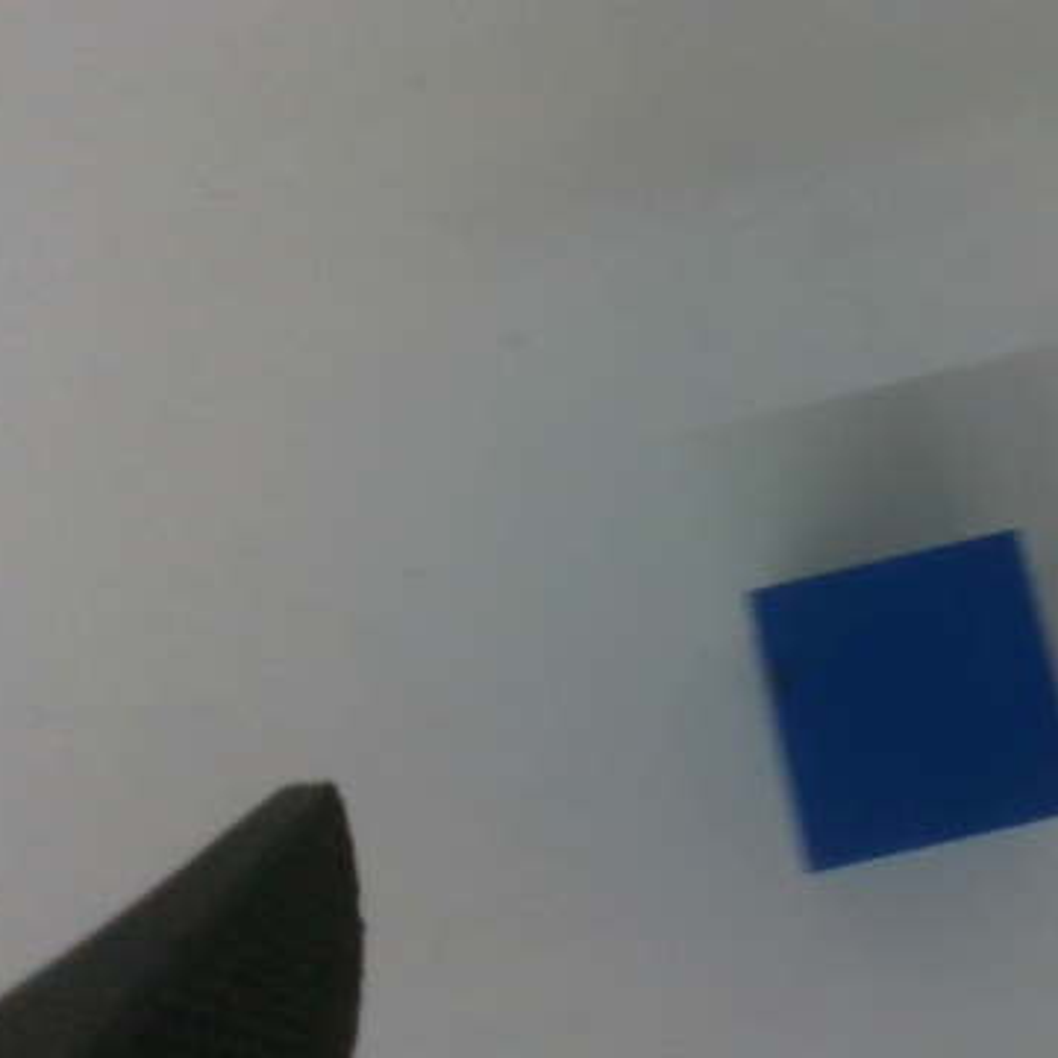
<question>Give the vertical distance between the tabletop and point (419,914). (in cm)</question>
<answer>0.0 cm</answer>
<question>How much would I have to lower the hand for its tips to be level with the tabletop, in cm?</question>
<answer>15.7 cm</answer>
